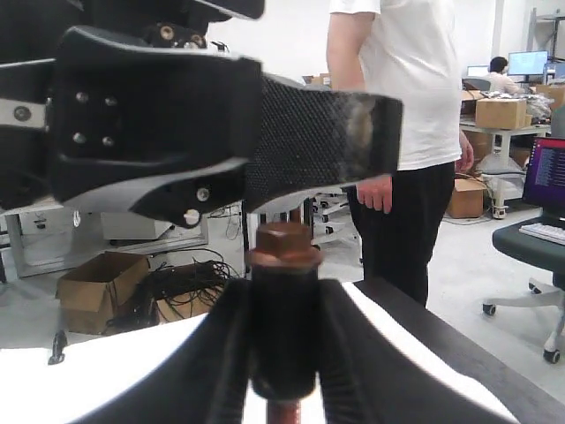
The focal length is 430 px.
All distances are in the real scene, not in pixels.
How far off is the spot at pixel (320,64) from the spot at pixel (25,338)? 3.499 meters
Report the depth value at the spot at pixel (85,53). 0.111 meters
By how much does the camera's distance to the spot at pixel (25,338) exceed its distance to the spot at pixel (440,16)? 0.966 meters
